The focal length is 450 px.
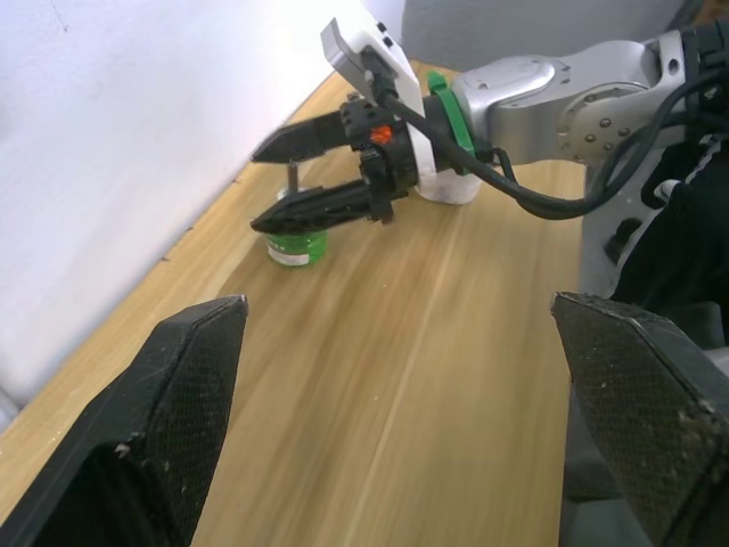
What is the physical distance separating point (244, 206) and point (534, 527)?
0.968 ft

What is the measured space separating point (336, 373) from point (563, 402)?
5.39 inches

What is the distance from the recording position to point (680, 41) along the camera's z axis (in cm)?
22.6

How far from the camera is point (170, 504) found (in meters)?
0.06

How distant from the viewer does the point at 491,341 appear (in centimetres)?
29.2

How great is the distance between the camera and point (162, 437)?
61 millimetres

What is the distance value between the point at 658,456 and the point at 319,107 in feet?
1.50

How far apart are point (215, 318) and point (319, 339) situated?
20.7cm

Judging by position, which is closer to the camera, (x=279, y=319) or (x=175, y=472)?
(x=175, y=472)

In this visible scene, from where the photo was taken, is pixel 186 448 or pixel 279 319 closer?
pixel 186 448

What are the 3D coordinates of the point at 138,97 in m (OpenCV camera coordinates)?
(-0.134, -0.104, 0.266)

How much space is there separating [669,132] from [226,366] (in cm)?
26.3

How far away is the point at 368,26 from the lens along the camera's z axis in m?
0.21

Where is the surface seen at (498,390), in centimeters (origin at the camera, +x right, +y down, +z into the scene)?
(8.1, 7.1, 27.0)

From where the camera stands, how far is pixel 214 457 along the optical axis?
0.08 metres

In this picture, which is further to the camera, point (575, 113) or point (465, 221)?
point (465, 221)

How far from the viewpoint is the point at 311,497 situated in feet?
0.74

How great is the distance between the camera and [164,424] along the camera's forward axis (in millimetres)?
62

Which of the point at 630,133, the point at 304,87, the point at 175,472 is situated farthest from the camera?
the point at 304,87

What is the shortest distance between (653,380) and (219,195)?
1.190 ft

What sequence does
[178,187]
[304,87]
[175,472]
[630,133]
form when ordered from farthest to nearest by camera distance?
[304,87] → [178,187] → [630,133] → [175,472]

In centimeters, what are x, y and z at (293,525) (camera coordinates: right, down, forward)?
(-3.4, 12.4, 21.8)

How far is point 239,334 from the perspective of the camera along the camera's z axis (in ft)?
0.32
